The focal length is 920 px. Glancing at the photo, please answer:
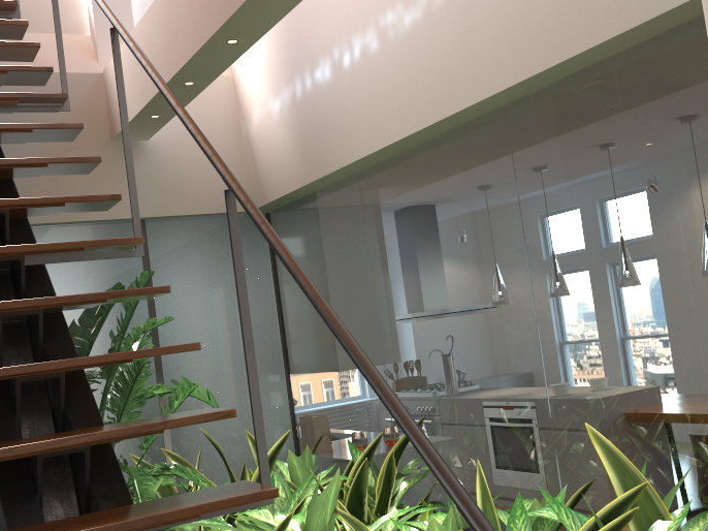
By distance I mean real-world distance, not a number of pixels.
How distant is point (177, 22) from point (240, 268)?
2.21m

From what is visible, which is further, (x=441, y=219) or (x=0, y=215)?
(x=441, y=219)

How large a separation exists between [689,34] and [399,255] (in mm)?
1857

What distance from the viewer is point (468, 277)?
12.4 ft

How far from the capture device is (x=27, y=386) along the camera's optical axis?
2330 millimetres

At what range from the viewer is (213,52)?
12.5 feet

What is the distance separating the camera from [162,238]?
525 cm

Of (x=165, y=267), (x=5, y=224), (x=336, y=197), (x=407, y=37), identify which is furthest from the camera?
(x=165, y=267)

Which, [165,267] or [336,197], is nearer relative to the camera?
[336,197]

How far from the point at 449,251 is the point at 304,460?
1316 millimetres

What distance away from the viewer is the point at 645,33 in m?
2.76

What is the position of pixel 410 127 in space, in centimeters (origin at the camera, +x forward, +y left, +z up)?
(380, -23, 57)

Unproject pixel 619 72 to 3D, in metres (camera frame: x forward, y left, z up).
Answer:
(2.94, -0.86, 0.62)

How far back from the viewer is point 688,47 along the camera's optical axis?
2.69 meters

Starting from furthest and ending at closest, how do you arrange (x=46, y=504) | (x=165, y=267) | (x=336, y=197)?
(x=165, y=267) → (x=336, y=197) → (x=46, y=504)

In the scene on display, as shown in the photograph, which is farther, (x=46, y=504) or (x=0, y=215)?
(x=0, y=215)

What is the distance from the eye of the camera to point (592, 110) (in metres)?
3.06

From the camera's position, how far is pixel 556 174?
3.25 meters

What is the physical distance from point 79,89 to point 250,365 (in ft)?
11.4

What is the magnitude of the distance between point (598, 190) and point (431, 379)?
1.36 m

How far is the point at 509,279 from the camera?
11.6ft

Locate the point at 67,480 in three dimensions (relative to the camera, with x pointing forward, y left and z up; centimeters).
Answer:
(214, 66, -50)

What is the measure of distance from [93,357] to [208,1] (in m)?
1.87
